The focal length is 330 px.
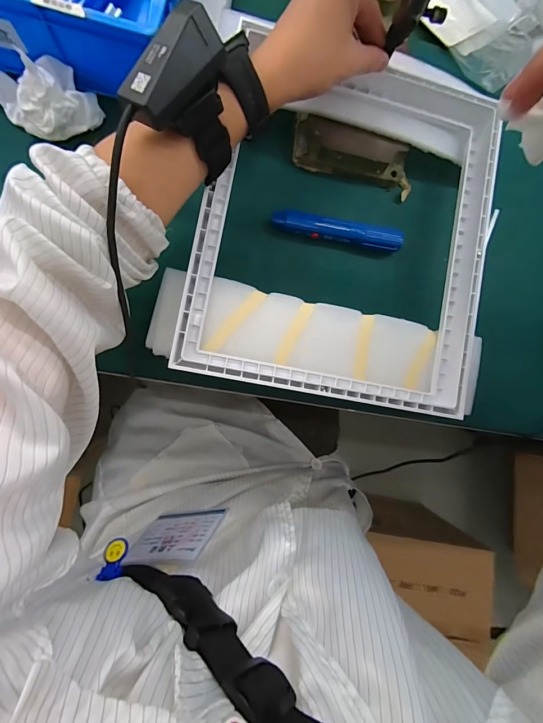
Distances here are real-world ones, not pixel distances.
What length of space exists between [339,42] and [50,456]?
353 millimetres

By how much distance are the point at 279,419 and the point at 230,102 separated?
0.432 m

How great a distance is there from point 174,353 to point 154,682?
0.201 meters

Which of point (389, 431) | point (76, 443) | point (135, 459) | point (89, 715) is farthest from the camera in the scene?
point (389, 431)

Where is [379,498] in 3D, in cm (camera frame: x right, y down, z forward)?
(35.1, 44.5, 109.2)

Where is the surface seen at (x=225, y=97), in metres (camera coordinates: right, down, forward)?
(-0.033, -0.191, 0.236)

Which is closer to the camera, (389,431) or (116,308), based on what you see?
(116,308)

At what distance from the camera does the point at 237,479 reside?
1.504 feet

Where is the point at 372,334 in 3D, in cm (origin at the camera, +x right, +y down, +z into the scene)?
(10.0, -2.7, 33.1)

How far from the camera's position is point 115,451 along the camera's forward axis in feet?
1.623

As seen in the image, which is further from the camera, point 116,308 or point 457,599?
point 457,599

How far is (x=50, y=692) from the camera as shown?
13.4 centimetres

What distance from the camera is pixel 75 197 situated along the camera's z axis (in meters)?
0.207

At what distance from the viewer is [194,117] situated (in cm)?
22.3

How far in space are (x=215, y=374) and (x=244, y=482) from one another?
219 mm

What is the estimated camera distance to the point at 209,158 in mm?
252

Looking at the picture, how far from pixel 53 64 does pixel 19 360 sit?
28.7cm

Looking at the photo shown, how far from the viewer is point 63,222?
0.664 ft

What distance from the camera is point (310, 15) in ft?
0.780

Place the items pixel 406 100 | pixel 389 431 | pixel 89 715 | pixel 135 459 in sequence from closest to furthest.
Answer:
pixel 89 715, pixel 406 100, pixel 135 459, pixel 389 431

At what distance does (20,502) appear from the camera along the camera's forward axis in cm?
18.1

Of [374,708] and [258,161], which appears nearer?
[374,708]

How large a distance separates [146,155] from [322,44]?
160mm
